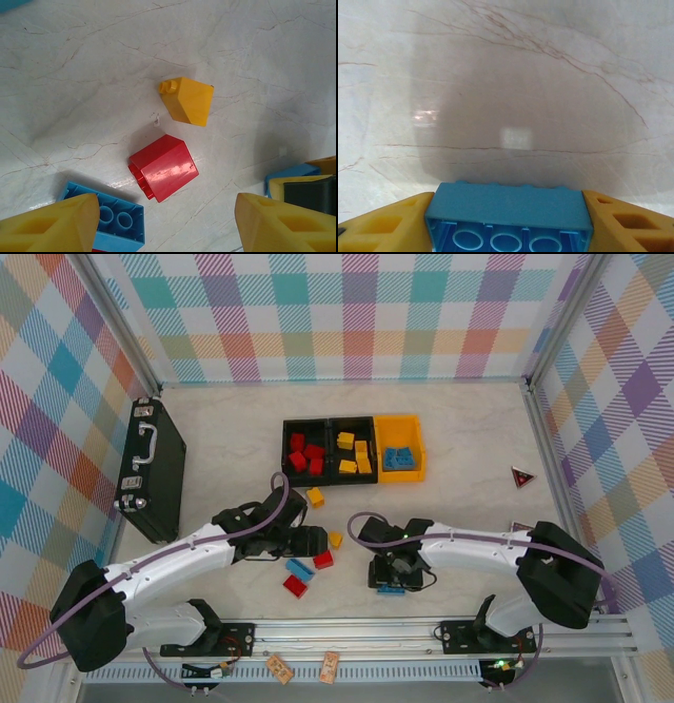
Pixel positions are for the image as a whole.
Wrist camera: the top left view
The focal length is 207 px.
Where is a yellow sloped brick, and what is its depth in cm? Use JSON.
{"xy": [188, 100], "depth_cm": 14.9}
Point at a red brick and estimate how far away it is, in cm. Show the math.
Position in the image: (163, 167)
Opposite edges: (139, 183), (189, 152)
Size in pixels = sqrt((189 - 139)^2 + (183 - 152)^2) = 59 px
Physical size: about 4.3 cm
Distance = focal length * physical size / size in pixels = 207 * 4.3 / 59 = 15.1 cm
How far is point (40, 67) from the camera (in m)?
0.14
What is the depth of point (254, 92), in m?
0.21
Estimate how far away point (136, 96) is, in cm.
16.5
